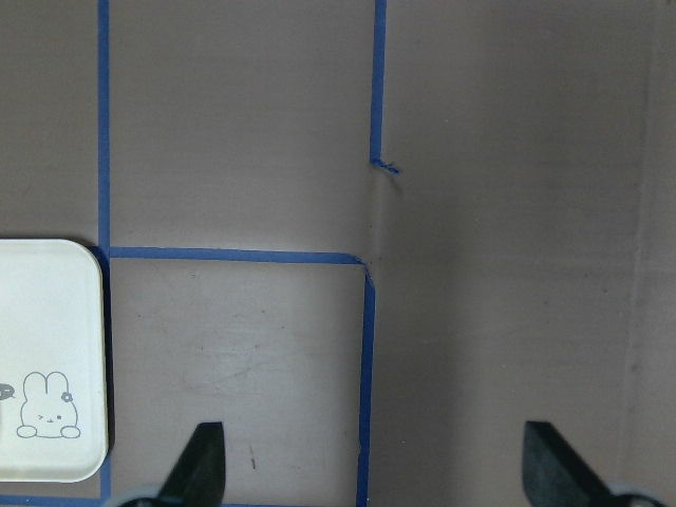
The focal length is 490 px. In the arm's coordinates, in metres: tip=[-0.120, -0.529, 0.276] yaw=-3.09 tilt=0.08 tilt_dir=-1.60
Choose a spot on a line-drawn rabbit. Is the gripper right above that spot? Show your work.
Line-drawn rabbit: pixel (48, 409)
Going straight down, the gripper lands at: (355, 308)
Gap right in the image: about -0.284 m
Gap up in the image: about -0.087 m
Image right, in the arm's axes = (cos(yaw), sin(yaw)) = (cos(-3.09), sin(-3.09)) = (-0.999, -0.052)
Image up, in the arm's axes = (-sin(yaw), cos(yaw)) = (0.052, -0.999)
Move = gap right * image right + gap up * image up = -0.284 * (-0.999, -0.052) + (-0.087) * (0.052, -0.999) = (0.279, 0.102) m
Goal = tip + move = (-0.120, -0.529) + (0.279, 0.102) = (0.159, -0.427) m
Distance to move = sqrt(0.279^2 + 0.102^2) = 0.297 m
Lined up (within 0.02 m)? 0.297 >= 0.02, so no
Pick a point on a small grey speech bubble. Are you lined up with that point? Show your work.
Small grey speech bubble: pixel (5, 390)
Going straight down, the gripper lands at: (355, 308)
Gap right in the image: about -0.322 m
Gap up in the image: about -0.069 m
Image right, in the arm's axes = (cos(yaw), sin(yaw)) = (cos(-3.09), sin(-3.09)) = (-0.999, -0.052)
Image up, in the arm's axes = (-sin(yaw), cos(yaw)) = (0.052, -0.999)
Move = gap right * image right + gap up * image up = -0.322 * (-0.999, -0.052) + (-0.069) * (0.052, -0.999) = (0.318, 0.086) m
Goal = tip + move = (-0.120, -0.529) + (0.318, 0.086) = (0.198, -0.443) m
Distance to move = sqrt(0.318^2 + 0.086^2) = 0.329 m
Lined up (within 0.02 m)? 0.329 >= 0.02, so no
